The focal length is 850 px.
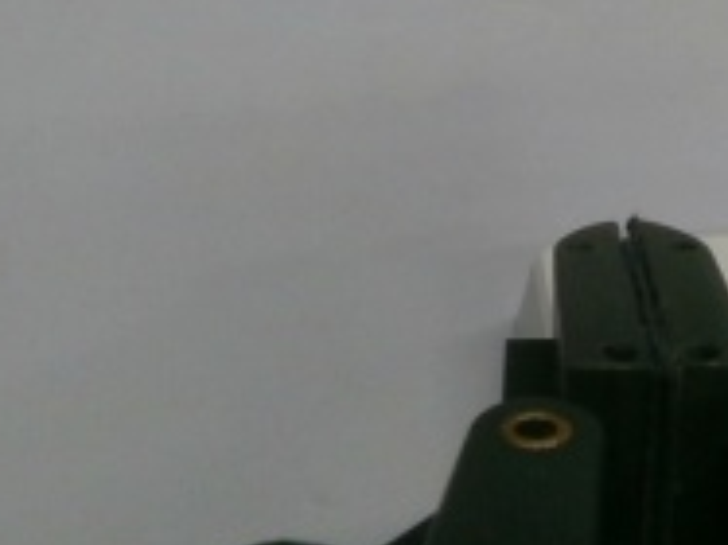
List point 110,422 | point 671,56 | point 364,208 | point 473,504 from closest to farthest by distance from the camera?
point 473,504
point 110,422
point 364,208
point 671,56

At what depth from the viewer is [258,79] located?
0.210 meters

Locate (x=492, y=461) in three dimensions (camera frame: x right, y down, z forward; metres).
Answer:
(0.010, 0.015, 0.068)

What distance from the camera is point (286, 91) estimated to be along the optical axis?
0.680ft

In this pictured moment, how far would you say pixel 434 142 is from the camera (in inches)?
7.77

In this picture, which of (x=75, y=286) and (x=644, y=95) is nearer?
(x=75, y=286)

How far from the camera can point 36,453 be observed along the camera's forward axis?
160 mm

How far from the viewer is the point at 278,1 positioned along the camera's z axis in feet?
0.739

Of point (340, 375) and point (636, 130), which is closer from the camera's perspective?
point (340, 375)

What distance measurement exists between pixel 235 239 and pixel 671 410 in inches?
4.86

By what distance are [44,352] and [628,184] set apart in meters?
0.124

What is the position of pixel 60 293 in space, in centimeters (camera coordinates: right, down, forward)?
(-5.7, 0.4, 17.8)

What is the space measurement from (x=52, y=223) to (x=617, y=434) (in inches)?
5.60

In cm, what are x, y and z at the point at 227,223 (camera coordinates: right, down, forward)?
(-2.7, -1.0, 18.6)

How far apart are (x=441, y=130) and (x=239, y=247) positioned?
0.178ft

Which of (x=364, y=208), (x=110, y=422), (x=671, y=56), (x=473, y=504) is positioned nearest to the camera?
(x=473, y=504)

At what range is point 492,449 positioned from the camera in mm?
69

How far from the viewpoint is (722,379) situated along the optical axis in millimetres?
73

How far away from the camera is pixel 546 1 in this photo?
224 millimetres

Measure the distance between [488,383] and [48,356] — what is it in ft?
0.266

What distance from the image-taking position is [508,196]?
187mm

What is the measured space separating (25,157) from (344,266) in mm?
74
